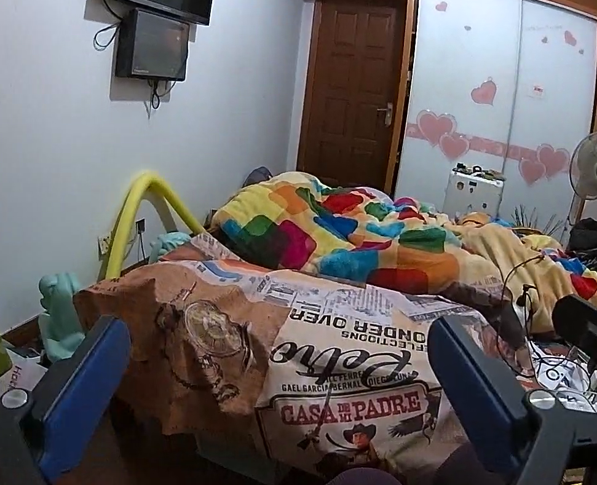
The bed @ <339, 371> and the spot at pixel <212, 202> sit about 1.81 m from each other.
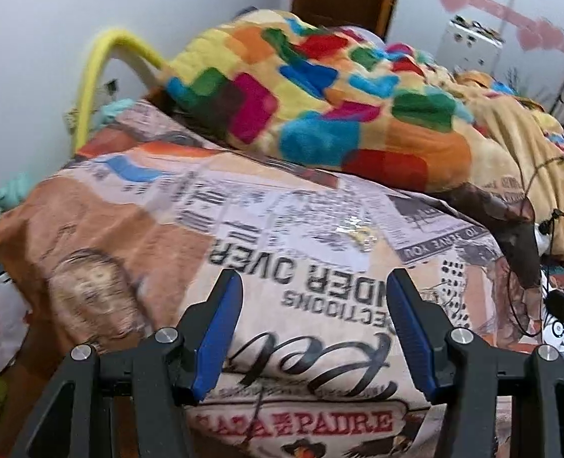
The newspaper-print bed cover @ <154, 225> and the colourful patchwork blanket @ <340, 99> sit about 0.52 m from each other.
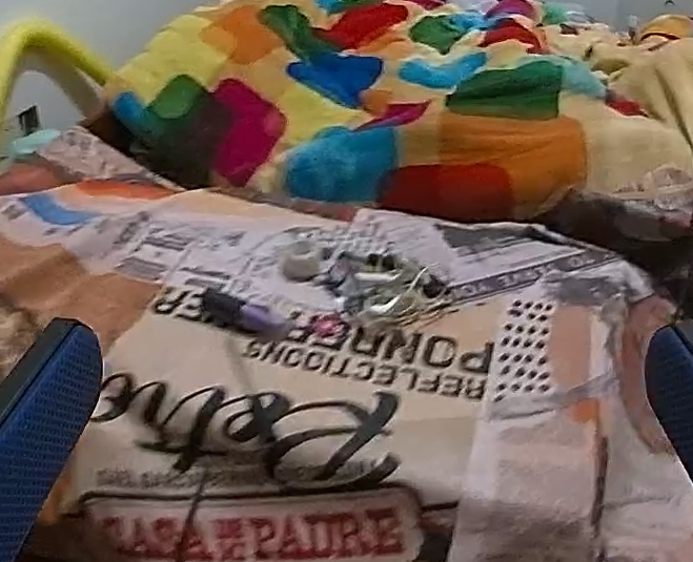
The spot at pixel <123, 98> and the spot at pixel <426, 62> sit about 0.51 m from each other.
